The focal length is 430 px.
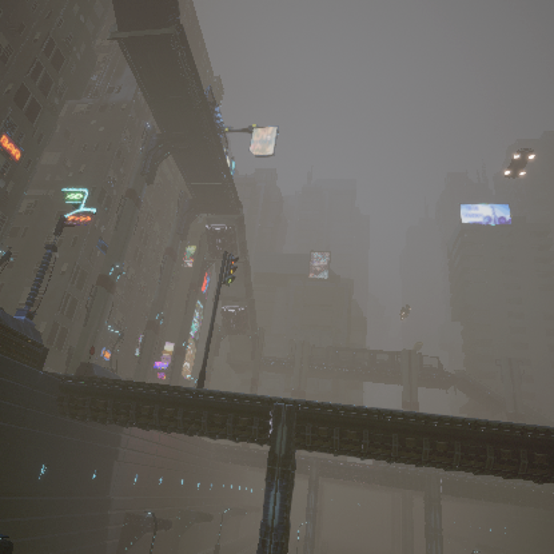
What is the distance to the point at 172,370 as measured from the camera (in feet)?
168

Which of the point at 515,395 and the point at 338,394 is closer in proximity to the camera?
the point at 515,395

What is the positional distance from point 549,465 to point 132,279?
4665cm

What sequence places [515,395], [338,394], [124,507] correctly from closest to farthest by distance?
[124,507] < [515,395] < [338,394]

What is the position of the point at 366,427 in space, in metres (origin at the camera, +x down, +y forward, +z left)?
(7.21, 20.67, -4.18)

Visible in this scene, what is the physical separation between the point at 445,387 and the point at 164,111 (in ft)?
192

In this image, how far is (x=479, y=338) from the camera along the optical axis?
8216cm

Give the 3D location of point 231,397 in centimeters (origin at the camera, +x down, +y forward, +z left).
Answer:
(634, 2237, 247)

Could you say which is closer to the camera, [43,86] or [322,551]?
[43,86]

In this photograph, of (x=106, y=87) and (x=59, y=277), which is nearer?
(x=59, y=277)

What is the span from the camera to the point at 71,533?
24979mm

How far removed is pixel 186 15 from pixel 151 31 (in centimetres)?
4136

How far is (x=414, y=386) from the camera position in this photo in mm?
65209

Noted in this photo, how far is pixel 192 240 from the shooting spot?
248 feet

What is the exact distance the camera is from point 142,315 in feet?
187

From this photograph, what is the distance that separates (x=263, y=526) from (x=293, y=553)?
168 feet

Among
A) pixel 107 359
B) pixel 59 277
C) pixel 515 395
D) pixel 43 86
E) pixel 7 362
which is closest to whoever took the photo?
pixel 7 362

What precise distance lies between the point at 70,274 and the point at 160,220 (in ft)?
78.6

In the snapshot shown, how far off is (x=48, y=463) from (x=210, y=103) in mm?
35582

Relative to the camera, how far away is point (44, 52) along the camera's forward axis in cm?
3456

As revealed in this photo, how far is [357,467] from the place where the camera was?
51345 millimetres

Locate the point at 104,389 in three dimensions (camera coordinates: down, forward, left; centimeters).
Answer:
(612, 2269, 945)

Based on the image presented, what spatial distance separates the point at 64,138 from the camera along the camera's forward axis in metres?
48.2
